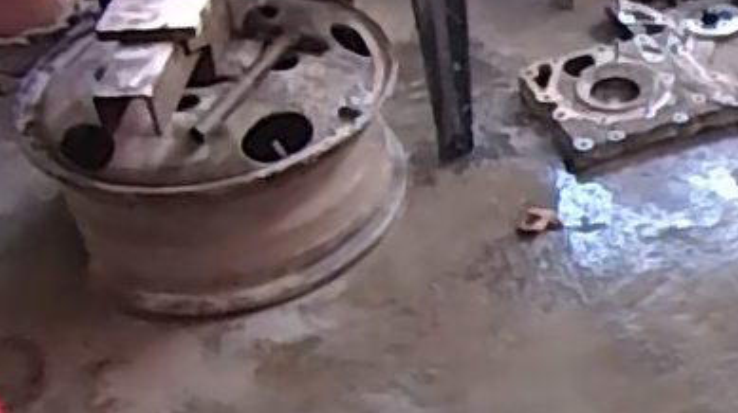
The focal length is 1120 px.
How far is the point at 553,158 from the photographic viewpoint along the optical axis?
1.398 metres

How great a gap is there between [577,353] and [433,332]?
0.515 feet

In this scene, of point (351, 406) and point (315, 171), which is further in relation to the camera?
point (315, 171)

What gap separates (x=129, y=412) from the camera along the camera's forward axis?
1177 millimetres

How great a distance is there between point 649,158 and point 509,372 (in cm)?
39.0

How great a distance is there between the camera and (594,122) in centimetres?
141.1

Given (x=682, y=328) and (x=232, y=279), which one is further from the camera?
(x=232, y=279)

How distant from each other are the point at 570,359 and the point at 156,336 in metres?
0.465

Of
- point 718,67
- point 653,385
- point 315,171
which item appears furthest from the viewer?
point 718,67

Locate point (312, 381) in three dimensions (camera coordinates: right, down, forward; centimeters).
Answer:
(-6.0, 18.4, 116.8)

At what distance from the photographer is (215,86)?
1.255 meters

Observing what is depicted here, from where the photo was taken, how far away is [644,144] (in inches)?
54.52

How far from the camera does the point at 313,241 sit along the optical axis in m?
1.264

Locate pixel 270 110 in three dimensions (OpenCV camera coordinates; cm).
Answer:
(-10.9, -10.6, 123.3)

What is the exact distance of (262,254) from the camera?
1250mm

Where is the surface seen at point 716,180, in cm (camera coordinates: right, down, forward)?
(41.4, -3.1, 132.3)

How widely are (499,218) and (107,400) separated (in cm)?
49.6

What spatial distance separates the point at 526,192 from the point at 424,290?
200mm

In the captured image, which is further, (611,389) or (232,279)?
(232,279)

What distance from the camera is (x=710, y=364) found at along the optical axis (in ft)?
3.582

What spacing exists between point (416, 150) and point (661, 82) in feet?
1.105

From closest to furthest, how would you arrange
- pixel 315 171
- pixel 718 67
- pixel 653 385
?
pixel 653 385
pixel 315 171
pixel 718 67

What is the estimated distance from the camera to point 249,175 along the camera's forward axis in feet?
3.861
